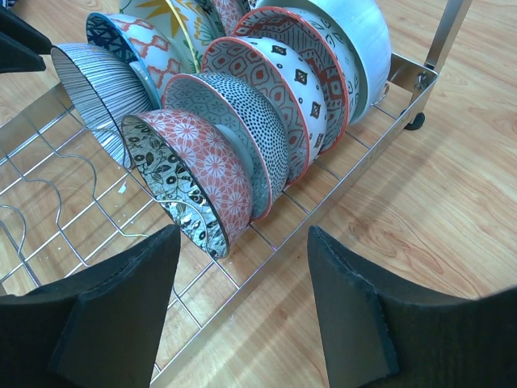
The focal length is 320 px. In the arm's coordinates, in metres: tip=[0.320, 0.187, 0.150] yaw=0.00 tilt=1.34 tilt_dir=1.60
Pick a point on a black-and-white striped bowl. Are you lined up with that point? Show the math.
Black-and-white striped bowl: pixel (105, 89)
Going straight down, the gripper lands at: (260, 267)
Offset right in the image ≈ -0.106 m
Offset up in the image ≈ 0.120 m
Image right, in the arm's axes = (cos(yaw), sin(yaw)) = (cos(0.00), sin(0.00)) = (1.000, 0.000)
Image up, in the arm's axes = (-sin(yaw), cos(yaw)) = (0.000, 1.000)
Move = offset right × image right + offset up × image up = -0.106 × (1.000, 0.000) + 0.120 × (0.000, 1.000) = (-0.106, 0.120) m
Goal = tip + move = (0.320, 0.187) + (-0.106, 0.120) = (0.214, 0.307) m
Distance to move = √((-0.106)² + 0.120²) = 0.160 m
Lined up (within 0.02 m)? 0.160 ≥ 0.02, so no
